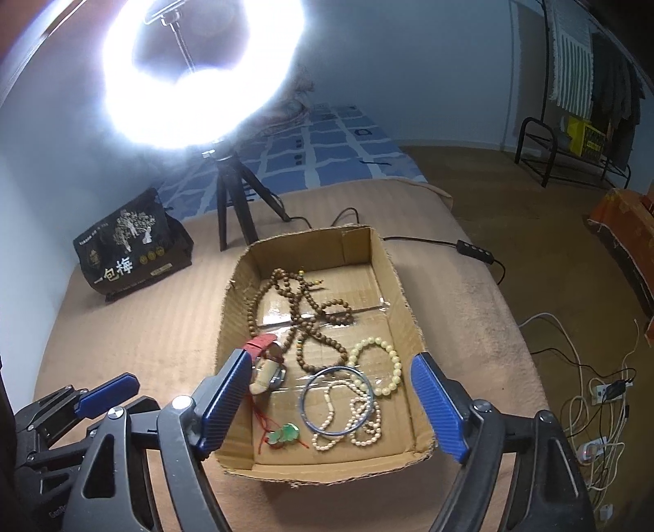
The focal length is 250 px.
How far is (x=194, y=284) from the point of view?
367mm

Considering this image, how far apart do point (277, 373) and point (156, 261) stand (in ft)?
0.990

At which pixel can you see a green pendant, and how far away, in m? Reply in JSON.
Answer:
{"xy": [286, 434], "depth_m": 0.203}

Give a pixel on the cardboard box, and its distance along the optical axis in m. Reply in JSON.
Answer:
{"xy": [399, 287], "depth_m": 0.235}

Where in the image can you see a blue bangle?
(337,399)

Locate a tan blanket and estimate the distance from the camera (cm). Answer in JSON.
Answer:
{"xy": [143, 327], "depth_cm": 32.2}

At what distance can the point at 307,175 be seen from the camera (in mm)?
577

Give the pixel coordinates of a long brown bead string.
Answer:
[305, 311]

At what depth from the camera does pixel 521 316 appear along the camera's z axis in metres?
0.604

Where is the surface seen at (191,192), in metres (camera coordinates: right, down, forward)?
(-0.417, -0.277, 0.641)

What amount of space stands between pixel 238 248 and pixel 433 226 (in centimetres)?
33.3

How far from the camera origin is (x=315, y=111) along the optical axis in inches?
44.41

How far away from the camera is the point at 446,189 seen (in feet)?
3.555

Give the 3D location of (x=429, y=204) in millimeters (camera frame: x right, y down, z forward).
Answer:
(189, -150, 430)

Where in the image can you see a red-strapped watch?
(264, 354)

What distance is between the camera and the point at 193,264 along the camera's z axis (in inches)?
15.77

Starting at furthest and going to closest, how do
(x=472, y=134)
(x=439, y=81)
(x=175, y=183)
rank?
(x=472, y=134)
(x=439, y=81)
(x=175, y=183)

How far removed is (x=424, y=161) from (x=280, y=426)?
59.86 inches

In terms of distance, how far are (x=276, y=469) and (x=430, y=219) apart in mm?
419

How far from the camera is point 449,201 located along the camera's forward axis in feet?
1.500

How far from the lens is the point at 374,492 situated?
0.546ft

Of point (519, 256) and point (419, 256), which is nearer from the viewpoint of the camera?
point (419, 256)

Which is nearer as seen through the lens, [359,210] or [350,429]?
[350,429]
